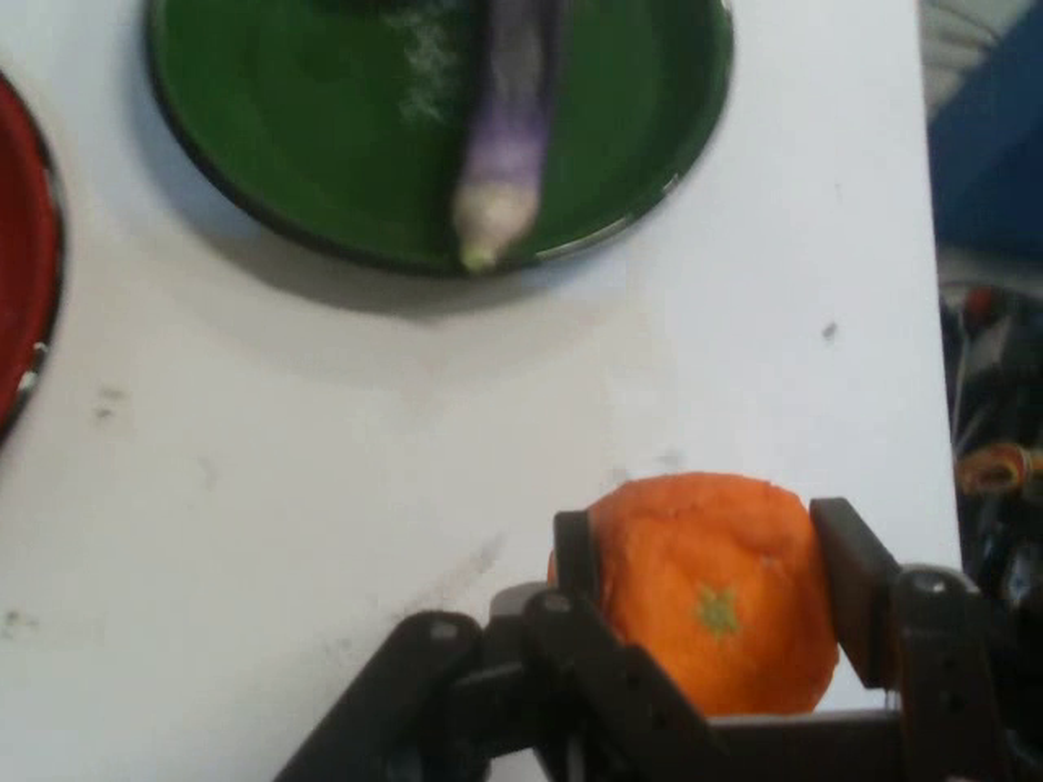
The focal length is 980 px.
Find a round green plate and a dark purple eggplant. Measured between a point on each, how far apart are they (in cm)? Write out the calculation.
Round green plate: at (320, 109), depth ≈ 38.5 cm
Dark purple eggplant: at (501, 180), depth ≈ 35.1 cm
Offset in the image plane ≈ 7.9 cm
Depth offset = 38.5 - 35.1 = 3.4 cm
Total distance = sqrt(offset in the image plane^2 + depth offset^2) = sqrt(7.9^2 + 3.4^2) = 8.6 cm
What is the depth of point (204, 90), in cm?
36.4
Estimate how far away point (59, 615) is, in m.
0.315
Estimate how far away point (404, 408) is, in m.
0.355
